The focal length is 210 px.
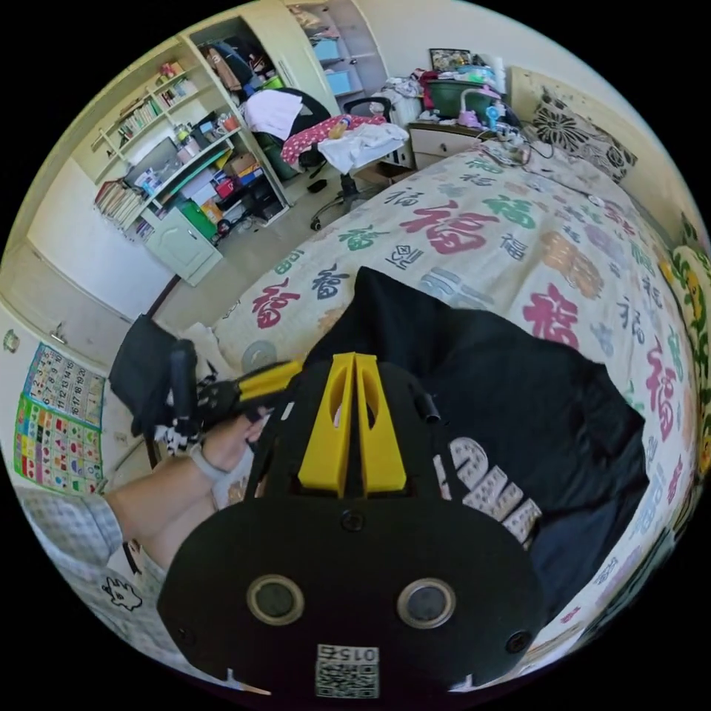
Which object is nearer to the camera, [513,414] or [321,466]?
[321,466]

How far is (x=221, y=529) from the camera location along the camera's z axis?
0.04m

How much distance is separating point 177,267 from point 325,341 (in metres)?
1.94

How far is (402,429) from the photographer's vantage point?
7.5cm

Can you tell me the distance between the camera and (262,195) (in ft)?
4.46

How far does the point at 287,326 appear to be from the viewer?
1.263ft

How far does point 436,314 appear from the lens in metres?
0.31

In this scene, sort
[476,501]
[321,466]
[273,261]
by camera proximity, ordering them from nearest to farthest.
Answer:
1. [321,466]
2. [476,501]
3. [273,261]

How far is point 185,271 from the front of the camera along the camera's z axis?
1.39m

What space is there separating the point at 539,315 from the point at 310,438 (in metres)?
0.39

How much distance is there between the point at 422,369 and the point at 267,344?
0.934ft

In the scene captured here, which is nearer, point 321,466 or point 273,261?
point 321,466

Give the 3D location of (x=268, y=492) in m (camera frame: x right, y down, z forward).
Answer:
(-0.026, 0.041, 0.054)

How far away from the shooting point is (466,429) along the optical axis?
0.24m

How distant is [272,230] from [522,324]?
1895mm

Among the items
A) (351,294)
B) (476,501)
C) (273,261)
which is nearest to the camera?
(476,501)

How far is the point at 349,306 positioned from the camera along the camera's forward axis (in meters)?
0.36

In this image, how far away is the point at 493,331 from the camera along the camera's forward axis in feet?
0.88

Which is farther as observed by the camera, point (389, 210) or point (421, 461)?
point (389, 210)

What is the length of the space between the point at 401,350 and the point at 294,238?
4.751 feet

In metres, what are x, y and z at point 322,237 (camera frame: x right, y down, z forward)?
(-0.079, -0.314, 0.472)

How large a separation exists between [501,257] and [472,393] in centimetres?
28.3

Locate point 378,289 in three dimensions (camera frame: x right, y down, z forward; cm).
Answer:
(4.0, -11.8, 33.1)
